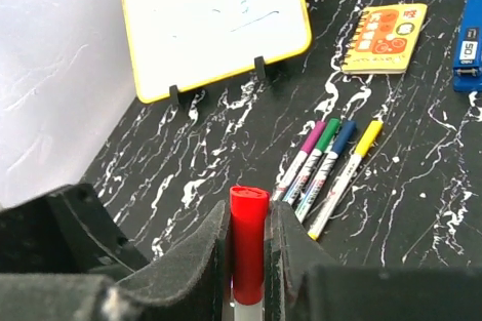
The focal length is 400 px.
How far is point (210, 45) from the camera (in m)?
0.575
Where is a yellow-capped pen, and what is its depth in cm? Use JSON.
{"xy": [338, 187], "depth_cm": 39.9}
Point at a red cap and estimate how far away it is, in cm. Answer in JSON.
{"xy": [249, 202], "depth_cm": 12.3}
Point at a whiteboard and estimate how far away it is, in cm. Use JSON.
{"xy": [217, 4], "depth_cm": 56.9}
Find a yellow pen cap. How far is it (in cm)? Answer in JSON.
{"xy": [374, 127], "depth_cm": 41.5}
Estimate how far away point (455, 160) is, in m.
0.365
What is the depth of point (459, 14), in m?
0.454
